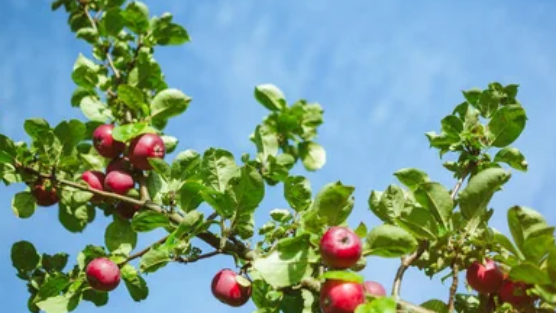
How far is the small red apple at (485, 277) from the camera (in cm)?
243.9
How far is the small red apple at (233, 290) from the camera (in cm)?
264.8
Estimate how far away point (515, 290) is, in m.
2.352
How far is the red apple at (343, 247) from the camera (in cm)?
215.0
